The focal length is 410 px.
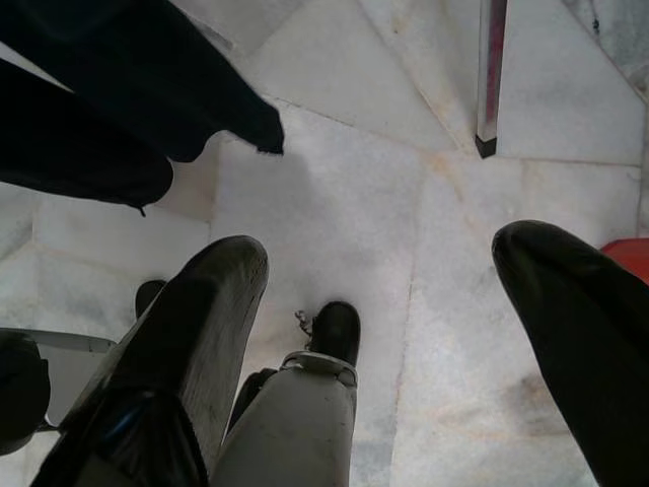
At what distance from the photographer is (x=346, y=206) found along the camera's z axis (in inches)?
23.66

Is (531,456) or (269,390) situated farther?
(531,456)

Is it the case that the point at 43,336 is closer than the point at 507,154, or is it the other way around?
the point at 43,336

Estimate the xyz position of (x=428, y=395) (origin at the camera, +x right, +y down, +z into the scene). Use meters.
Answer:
(0.158, 0.235, 0.614)

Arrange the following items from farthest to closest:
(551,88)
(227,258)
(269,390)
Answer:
(551,88)
(269,390)
(227,258)

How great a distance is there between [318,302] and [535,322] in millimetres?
533

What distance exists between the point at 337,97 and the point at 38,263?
517 millimetres

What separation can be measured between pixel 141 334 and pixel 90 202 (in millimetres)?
644

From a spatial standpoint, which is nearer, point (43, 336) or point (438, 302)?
point (43, 336)

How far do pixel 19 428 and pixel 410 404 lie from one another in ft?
1.591

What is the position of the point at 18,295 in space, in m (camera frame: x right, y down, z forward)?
(-0.467, 0.088, 0.631)

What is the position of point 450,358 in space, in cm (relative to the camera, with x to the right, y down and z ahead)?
(19.0, 17.8, 60.7)

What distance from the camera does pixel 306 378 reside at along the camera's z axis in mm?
311

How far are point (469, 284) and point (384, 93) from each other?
30.2 centimetres

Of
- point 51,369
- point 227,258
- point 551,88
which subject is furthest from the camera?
point 551,88

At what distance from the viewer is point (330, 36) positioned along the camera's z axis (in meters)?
0.597

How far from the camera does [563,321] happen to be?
7.6 centimetres

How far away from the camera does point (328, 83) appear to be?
0.598 m

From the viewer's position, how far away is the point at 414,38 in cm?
58.8

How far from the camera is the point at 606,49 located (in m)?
0.571

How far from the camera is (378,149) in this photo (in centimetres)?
59.5

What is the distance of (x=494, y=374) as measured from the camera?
0.606 metres

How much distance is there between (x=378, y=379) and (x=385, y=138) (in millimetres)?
357
